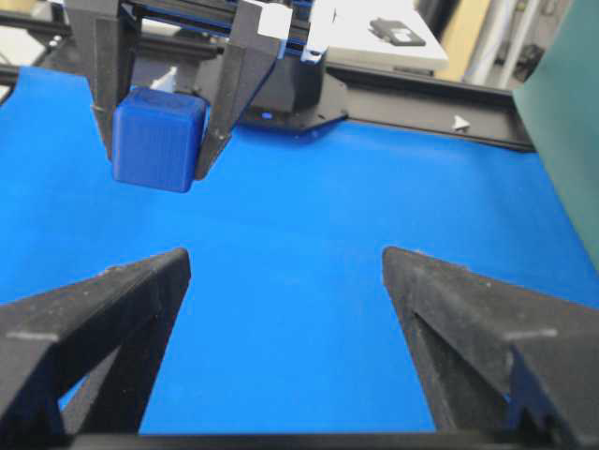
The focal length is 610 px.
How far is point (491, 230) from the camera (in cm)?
65.9
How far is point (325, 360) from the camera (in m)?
0.482
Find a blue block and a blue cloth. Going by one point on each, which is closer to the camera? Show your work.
Blue block: at (159, 126), depth ~ 26.1 cm
Blue cloth: at (287, 342), depth ~ 49.0 cm
Compare the depths: 26.1 < 49.0
Closer to the camera: blue block
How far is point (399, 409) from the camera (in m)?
0.459
